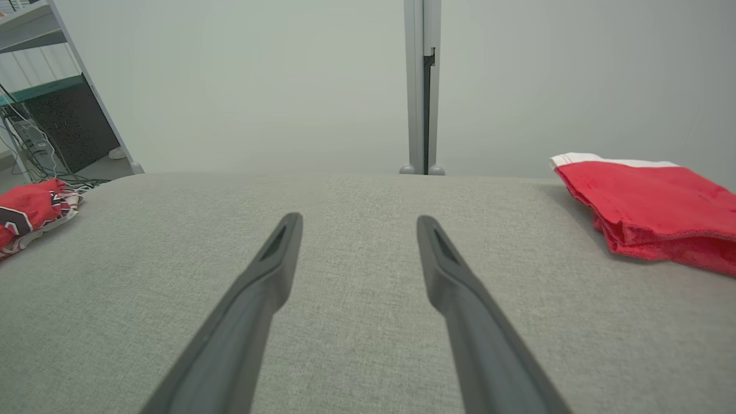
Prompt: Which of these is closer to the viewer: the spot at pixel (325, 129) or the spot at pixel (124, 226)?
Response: spot at pixel (124, 226)

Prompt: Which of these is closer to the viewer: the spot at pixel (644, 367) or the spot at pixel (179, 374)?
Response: spot at pixel (179, 374)

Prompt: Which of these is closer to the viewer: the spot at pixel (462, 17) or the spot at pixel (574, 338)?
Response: spot at pixel (574, 338)

